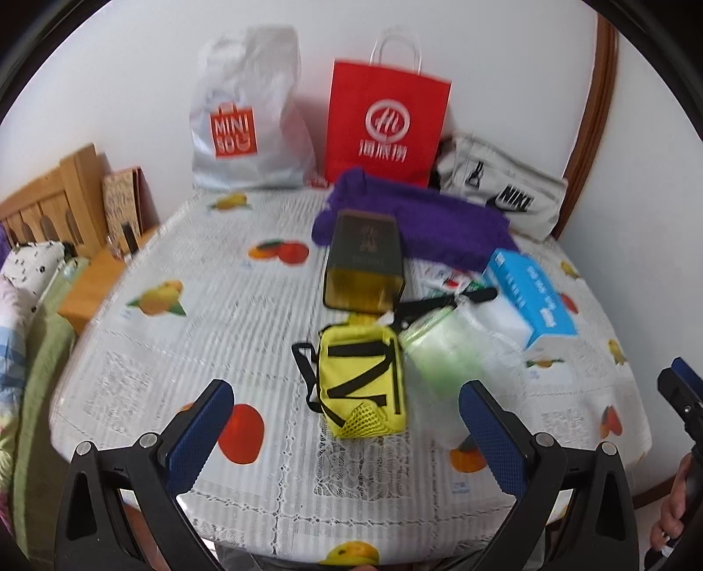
What's the camera depth reading for the spot at pixel (x=194, y=246), in centimetres?
Answer:
34.8 cm.
Is the spot at pixel (x=273, y=300) farther from the camera than the spot at pixel (x=444, y=269), or is it the other way around?
Answer:
The spot at pixel (x=444, y=269).
Who's closer to the camera, the spot at pixel (x=404, y=116) or the spot at pixel (x=234, y=266)?
Answer:
The spot at pixel (x=234, y=266).
Farther one, the spot at pixel (x=262, y=306) or the spot at pixel (x=360, y=477)?
Answer:
The spot at pixel (x=262, y=306).
Any idea how far the spot at pixel (x=444, y=269) is from the spot at pixel (x=262, y=306), in centimetres?
Answer:
26.0 cm.
